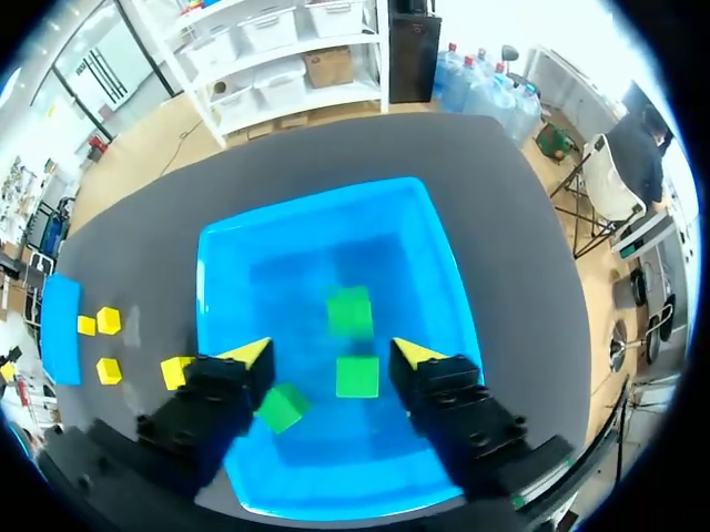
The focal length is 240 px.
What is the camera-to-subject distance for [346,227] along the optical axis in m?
0.187

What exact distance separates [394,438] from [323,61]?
1.575 m

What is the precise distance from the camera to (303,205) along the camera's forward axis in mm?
156

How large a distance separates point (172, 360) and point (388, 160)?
1.037 feet

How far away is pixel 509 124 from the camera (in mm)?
889

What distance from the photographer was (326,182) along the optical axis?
0.814 feet

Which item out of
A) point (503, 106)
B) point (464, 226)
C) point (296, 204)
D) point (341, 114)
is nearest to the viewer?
point (296, 204)

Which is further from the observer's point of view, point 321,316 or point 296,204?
point 321,316

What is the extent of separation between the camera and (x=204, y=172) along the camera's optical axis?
0.286 metres

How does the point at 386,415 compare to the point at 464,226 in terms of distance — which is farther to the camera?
the point at 464,226

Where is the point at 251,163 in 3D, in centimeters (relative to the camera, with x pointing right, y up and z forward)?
(-11.8, 12.6, 27.6)

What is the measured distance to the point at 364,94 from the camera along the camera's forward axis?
1.159m

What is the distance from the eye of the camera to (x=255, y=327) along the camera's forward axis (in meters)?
0.198

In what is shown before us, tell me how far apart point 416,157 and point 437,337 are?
0.658ft

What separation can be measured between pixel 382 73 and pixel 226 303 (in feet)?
4.684

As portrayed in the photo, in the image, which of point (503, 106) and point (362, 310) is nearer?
point (362, 310)

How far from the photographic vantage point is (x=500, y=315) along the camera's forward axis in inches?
7.13

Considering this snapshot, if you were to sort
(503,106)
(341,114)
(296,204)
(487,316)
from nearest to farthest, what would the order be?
(296,204), (487,316), (503,106), (341,114)

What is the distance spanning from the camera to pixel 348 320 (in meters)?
0.175

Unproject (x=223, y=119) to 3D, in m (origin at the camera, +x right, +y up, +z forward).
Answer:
(-0.735, 0.879, 1.142)

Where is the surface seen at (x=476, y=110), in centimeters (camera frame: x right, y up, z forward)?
(76.6, 84.5, 96.4)

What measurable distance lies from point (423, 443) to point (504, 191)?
0.283 metres

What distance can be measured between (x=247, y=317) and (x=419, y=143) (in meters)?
0.276
